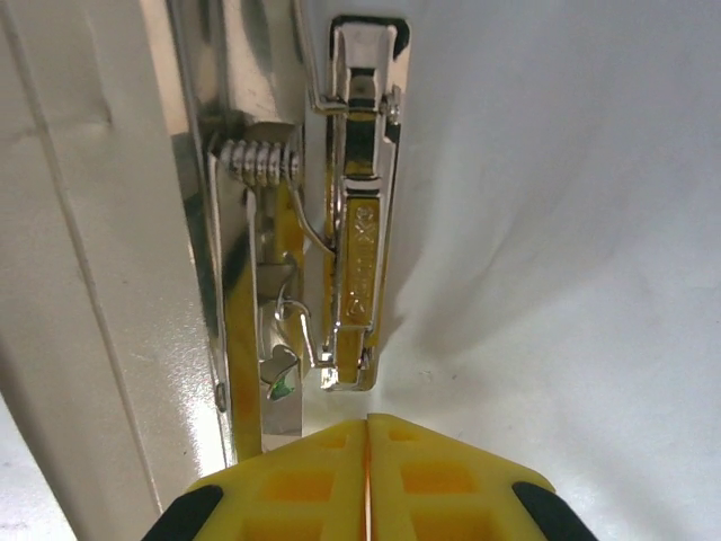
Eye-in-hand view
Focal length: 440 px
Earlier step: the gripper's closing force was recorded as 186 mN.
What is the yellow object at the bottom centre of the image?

It appears to be the pair of fingers of the gripper carrying the camera.

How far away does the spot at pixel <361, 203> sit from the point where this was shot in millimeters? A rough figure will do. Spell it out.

Seventy-two millimetres.

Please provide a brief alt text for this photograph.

Yellow gripper near a shiny spring mechanism

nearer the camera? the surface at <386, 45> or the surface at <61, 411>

The surface at <386, 45>.

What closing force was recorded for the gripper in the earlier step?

186 mN

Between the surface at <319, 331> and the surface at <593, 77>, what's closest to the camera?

The surface at <593, 77>.

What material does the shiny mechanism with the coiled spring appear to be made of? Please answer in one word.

Metal

